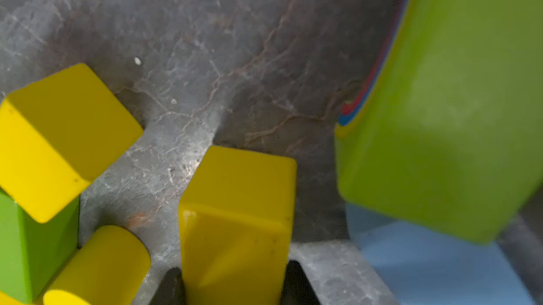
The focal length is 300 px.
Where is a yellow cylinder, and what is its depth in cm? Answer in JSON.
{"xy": [90, 295], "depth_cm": 10.8}
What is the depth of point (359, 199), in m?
0.059
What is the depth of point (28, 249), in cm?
10.8
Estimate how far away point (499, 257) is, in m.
0.072
